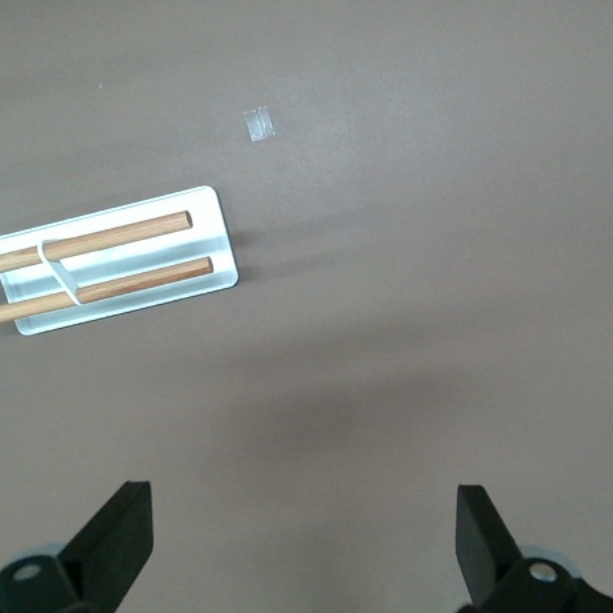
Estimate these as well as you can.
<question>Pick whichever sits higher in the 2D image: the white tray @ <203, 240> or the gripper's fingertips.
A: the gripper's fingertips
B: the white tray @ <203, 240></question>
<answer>B</answer>
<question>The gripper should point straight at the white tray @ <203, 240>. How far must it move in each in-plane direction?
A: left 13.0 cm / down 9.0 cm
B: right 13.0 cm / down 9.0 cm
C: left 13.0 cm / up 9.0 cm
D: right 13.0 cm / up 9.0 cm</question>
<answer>C</answer>
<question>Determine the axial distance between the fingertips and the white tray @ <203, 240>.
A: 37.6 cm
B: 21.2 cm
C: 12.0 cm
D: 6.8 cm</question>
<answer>A</answer>
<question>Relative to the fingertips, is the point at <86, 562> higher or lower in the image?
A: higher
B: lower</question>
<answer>B</answer>
